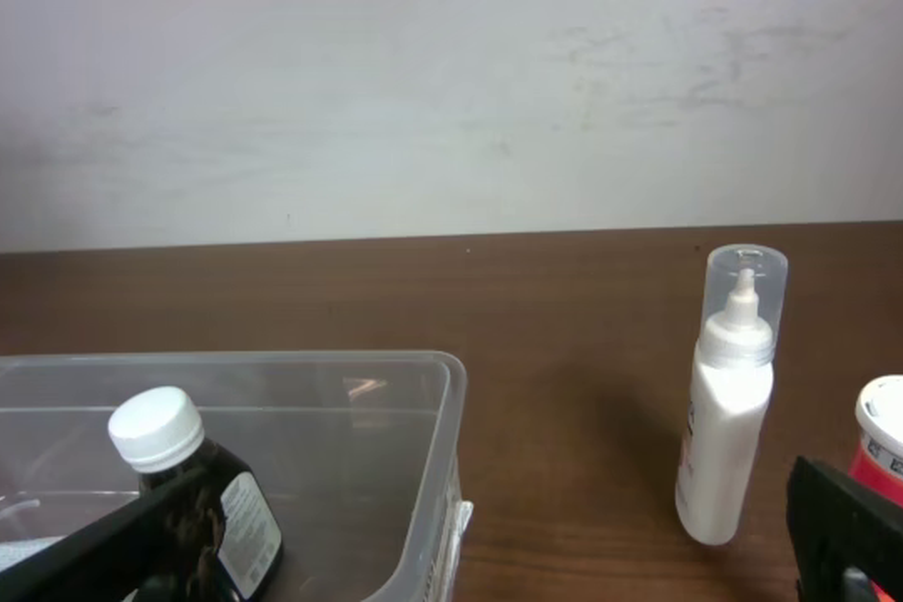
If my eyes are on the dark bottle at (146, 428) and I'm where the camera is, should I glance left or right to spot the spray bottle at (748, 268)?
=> right
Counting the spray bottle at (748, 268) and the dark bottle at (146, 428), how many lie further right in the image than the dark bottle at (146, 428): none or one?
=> one
